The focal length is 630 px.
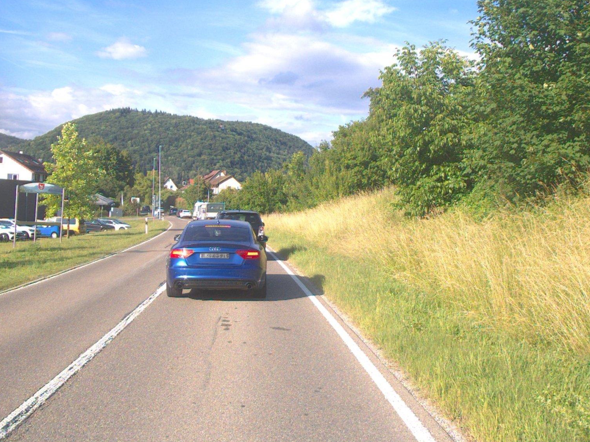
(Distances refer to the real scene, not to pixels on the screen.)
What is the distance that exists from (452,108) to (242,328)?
596 inches

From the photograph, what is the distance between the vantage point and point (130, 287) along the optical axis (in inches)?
507

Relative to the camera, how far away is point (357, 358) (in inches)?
273

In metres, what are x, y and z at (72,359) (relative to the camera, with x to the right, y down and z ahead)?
(-2.30, 1.36, 6.47)

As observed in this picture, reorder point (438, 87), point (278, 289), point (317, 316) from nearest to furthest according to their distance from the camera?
point (317, 316) < point (278, 289) < point (438, 87)

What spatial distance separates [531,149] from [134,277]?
395 inches

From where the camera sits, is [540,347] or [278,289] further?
[278,289]

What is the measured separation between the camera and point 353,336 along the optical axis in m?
7.96

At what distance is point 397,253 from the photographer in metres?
14.3

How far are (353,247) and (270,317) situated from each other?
8896 mm

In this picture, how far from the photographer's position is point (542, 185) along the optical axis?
638 inches

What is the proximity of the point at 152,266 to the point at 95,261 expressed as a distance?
9.31ft

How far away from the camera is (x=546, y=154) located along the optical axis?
14.8m

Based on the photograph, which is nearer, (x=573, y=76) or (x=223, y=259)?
(x=223, y=259)

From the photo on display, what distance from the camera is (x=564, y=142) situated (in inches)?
592

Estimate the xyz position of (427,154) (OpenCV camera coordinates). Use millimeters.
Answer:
(4648, -2225, 22282)

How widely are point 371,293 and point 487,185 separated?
9.22 metres

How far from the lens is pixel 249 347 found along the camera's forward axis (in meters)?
7.30

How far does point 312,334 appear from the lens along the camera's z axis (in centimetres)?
823

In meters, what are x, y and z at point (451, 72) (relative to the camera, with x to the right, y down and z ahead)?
(5.69, -5.15, 22.98)

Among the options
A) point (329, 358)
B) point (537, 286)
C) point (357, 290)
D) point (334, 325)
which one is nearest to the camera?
point (329, 358)

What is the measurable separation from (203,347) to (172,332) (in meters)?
0.97
